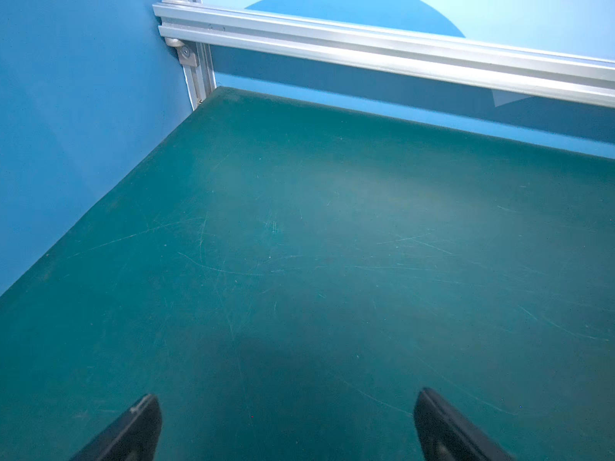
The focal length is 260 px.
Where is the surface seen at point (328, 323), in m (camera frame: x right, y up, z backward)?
(0.014, -0.062, -0.181)

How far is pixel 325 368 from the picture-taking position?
0.534 feet

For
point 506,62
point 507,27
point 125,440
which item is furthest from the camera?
point 507,27

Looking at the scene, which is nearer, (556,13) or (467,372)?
(467,372)

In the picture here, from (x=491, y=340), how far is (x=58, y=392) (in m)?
0.280

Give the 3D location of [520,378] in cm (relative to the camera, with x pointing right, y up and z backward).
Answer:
(13.7, -9.0, -17.4)

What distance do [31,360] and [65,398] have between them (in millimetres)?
36

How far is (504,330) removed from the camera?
0.633ft

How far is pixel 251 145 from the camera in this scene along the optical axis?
0.987ft

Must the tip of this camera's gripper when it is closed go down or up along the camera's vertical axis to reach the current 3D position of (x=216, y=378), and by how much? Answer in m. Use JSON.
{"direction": "down", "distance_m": 0.031}

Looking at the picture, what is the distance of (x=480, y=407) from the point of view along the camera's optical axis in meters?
0.160

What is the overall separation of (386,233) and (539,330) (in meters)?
0.122

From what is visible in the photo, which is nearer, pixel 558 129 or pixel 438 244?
pixel 438 244

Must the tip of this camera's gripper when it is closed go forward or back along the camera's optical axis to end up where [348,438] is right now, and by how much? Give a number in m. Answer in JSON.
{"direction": "forward", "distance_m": 0.050}

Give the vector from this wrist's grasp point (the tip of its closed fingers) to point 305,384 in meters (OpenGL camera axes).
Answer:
(0.006, -0.034, -0.063)

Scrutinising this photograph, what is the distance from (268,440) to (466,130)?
0.400 m

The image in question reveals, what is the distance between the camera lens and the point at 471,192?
11.16 inches

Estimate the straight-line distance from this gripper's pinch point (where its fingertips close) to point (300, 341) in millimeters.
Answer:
80

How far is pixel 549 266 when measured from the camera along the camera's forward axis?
0.234 metres

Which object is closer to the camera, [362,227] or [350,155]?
[362,227]

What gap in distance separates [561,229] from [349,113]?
0.254 meters

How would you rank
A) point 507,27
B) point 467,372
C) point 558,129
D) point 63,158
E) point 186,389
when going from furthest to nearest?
point 558,129 → point 507,27 → point 63,158 → point 467,372 → point 186,389

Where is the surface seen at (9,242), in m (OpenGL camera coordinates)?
(-0.244, -0.009, -0.190)

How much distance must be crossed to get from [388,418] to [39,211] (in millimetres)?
313

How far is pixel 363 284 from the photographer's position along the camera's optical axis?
0.203m

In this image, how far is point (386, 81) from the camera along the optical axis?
1.172ft

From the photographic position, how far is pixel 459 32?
0.323 m
